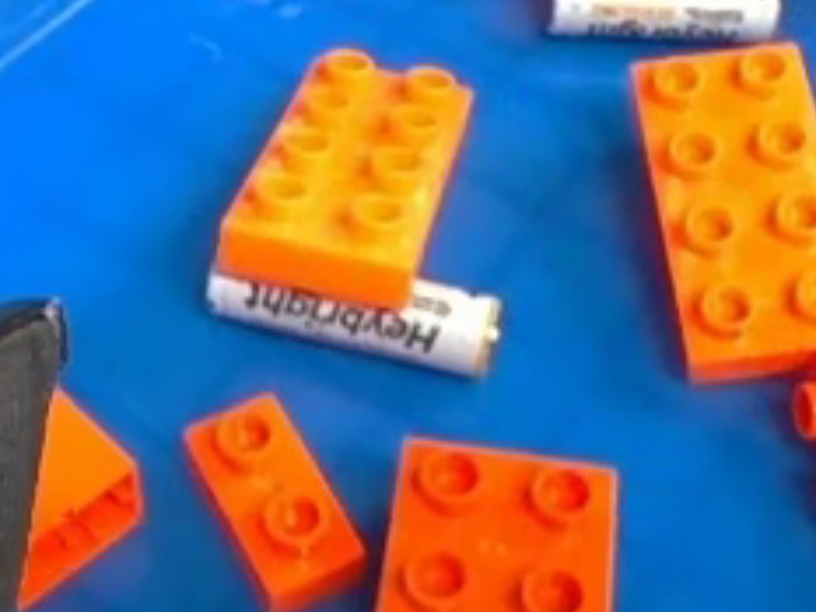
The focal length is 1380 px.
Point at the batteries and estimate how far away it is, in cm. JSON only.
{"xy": [355, 323], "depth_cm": 22.0}
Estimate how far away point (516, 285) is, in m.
0.24
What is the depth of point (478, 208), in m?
0.25
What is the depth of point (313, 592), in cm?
19.2
